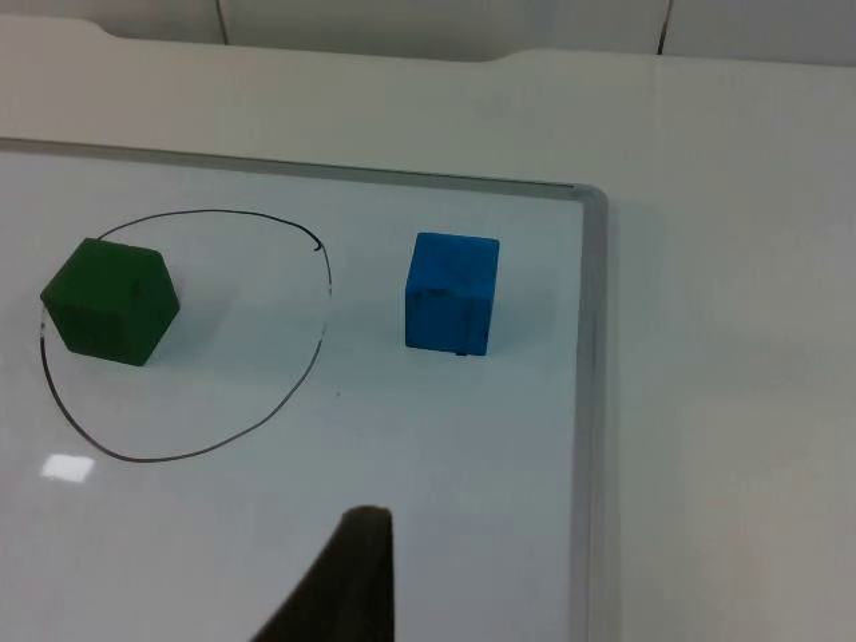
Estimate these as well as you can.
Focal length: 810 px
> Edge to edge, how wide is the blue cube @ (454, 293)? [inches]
Around 1.9 in, I'd say.
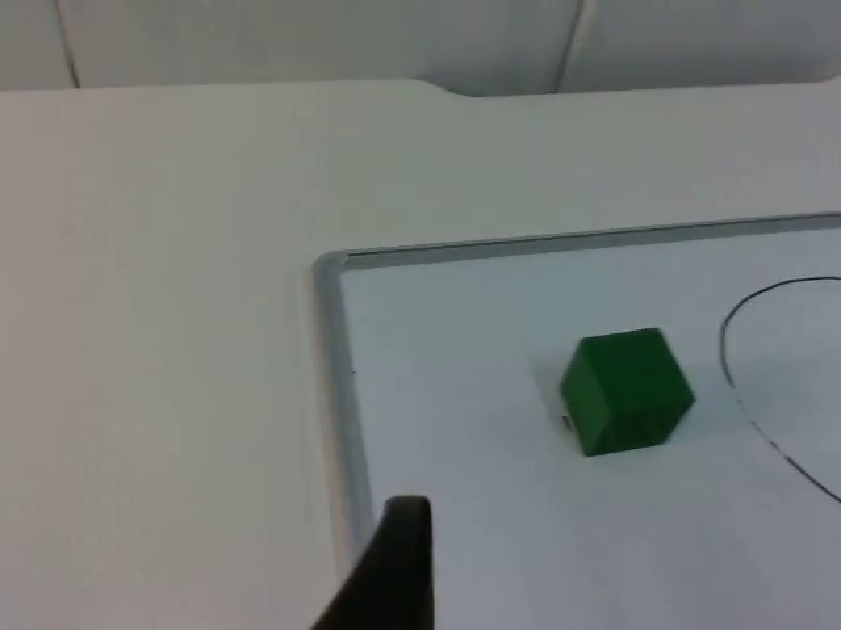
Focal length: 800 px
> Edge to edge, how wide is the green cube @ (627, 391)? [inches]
Around 2.8 in, I'd say.
